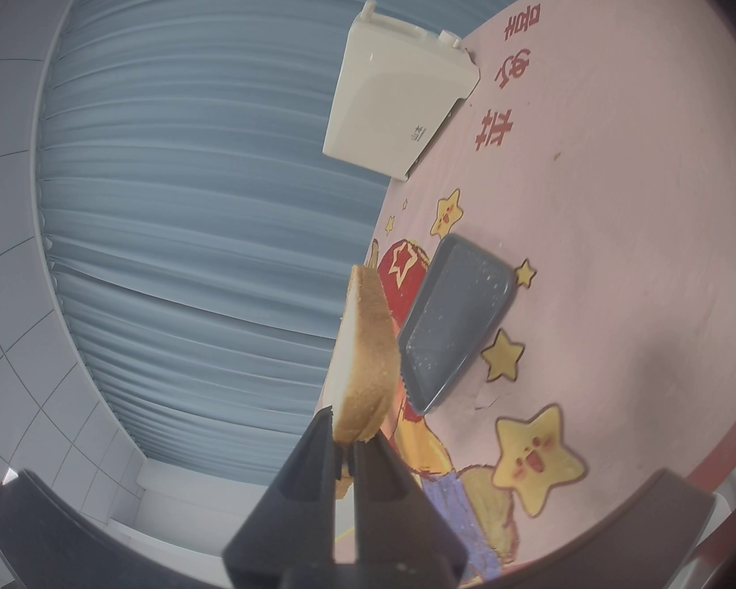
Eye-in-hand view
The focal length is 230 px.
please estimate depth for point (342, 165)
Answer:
About 86.2cm
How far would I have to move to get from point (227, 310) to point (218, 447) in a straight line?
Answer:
About 190.5cm
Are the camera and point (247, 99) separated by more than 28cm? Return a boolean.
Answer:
True
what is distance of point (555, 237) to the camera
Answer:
About 11.9cm
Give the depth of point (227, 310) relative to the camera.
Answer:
About 108.3cm
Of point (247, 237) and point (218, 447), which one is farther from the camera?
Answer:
Point (218, 447)
